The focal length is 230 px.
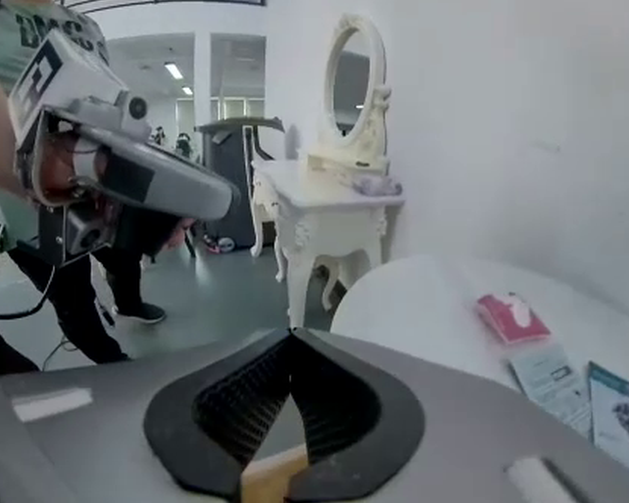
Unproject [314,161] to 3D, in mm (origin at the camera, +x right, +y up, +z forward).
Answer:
(4, 513, 1239)

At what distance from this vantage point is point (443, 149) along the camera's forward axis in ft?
2.137

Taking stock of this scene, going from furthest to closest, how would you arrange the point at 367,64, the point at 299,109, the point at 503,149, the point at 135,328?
the point at 299,109
the point at 135,328
the point at 367,64
the point at 503,149

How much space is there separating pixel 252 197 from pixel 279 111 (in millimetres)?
1131

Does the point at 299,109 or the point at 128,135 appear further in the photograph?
the point at 299,109

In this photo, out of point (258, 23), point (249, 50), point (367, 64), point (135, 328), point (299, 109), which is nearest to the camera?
point (367, 64)

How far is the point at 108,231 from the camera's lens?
140mm

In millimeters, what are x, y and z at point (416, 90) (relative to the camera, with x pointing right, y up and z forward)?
(379, 570, 674)

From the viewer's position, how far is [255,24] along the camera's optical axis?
2.098 meters

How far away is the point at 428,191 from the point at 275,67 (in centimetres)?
236.7

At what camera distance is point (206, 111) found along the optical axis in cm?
248.7

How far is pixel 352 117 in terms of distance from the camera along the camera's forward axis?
3.467ft

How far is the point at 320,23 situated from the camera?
3.497 feet

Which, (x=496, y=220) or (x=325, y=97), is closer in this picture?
(x=496, y=220)

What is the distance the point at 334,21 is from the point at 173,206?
5.104 ft

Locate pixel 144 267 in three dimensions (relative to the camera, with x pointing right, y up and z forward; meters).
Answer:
(-1.320, -0.155, 1.532)

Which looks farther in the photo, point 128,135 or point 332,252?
point 332,252

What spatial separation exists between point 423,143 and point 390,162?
0.631 ft

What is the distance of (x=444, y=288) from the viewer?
372 mm

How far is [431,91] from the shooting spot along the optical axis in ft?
2.035

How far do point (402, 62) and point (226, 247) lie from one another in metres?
1.737

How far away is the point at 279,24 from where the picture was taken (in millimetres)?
1710

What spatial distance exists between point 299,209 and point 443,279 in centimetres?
48.2
